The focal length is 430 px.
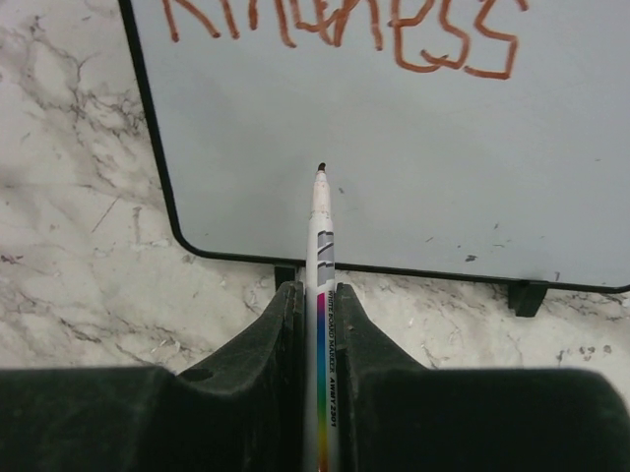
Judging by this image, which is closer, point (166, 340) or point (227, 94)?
point (227, 94)

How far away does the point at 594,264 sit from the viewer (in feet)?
0.813

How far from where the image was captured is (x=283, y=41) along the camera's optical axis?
184 millimetres

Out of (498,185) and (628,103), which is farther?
(498,185)

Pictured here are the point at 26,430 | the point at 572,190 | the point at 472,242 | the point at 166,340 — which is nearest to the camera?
the point at 26,430

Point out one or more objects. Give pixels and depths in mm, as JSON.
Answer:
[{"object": "marker", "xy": [321, 221], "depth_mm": 162}]

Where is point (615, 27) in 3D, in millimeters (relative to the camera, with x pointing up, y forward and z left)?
(84, 164, -121)

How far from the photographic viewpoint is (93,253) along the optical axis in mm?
297

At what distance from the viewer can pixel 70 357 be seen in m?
0.281

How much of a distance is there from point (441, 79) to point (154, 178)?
21.2cm

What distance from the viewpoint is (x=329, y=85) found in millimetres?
195

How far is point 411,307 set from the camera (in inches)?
11.39

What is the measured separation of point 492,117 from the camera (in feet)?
0.643

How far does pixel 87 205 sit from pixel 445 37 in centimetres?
25.6

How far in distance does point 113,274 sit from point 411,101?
224 mm

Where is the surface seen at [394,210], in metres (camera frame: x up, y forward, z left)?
(0.014, 0.238, -0.045)

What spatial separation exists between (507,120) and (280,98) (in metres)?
0.108

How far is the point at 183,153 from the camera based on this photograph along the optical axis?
0.746 feet
